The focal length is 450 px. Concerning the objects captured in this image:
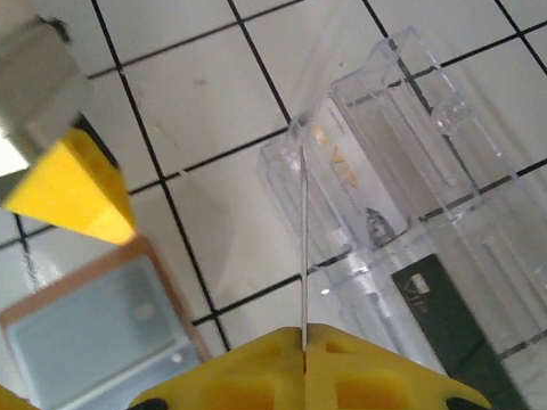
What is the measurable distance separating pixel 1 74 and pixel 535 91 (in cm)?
34.8

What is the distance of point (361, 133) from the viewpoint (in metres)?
0.25

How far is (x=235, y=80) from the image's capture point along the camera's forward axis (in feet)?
1.11

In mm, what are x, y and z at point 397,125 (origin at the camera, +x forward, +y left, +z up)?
(322, -90, 58)

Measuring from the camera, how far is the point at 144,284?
0.29 m

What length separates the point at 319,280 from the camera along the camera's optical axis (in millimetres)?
298

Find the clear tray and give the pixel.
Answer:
[442, 112]

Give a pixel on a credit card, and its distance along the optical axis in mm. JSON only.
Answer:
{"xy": [358, 171], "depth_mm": 256}

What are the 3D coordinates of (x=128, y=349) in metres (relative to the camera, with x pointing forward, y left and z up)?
(0.283, 0.089, -0.088)

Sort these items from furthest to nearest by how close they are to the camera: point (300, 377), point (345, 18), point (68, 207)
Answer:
1. point (345, 18)
2. point (68, 207)
3. point (300, 377)

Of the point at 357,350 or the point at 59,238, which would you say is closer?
the point at 357,350

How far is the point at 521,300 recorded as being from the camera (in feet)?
0.95

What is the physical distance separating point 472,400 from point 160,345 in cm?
24.8

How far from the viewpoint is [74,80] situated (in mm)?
132

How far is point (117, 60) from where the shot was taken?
1.130 feet

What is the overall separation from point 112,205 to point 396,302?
0.605 feet

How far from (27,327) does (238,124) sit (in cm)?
19.1

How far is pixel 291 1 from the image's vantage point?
0.35 metres

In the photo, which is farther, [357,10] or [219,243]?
[357,10]
